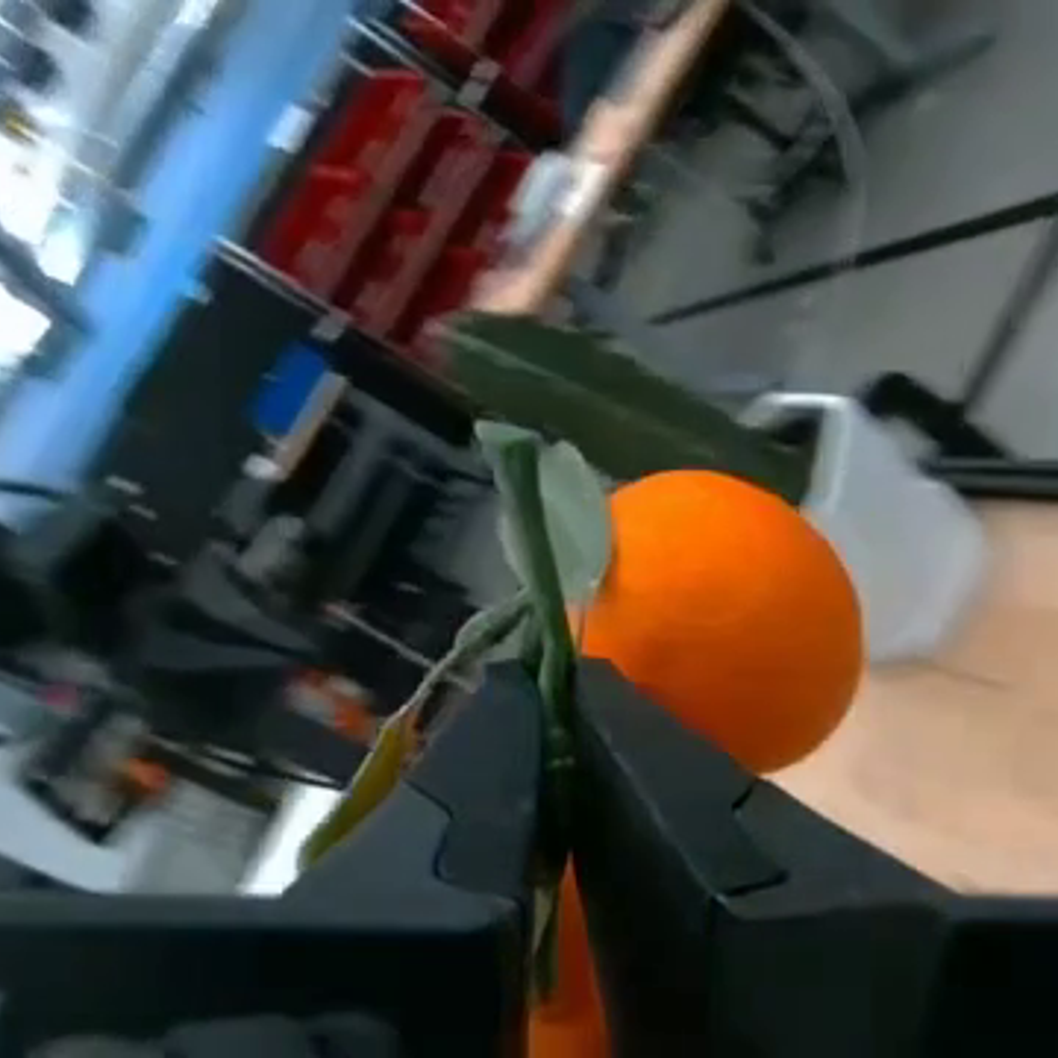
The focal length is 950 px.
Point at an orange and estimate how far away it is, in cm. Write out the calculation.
Pixel: (724, 627)
Edges: (616, 531), (850, 693)
Size in pixels = sqrt((850 - 616)^2 + (693 - 531)^2) = 285 px
True size: about 3.8 cm
Depth = focal length * true size / size in pixels = 950 * 3.8 / 285 = 12.7 cm
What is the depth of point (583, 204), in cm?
250.7
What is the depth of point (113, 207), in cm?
451.0
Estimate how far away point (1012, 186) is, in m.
2.220
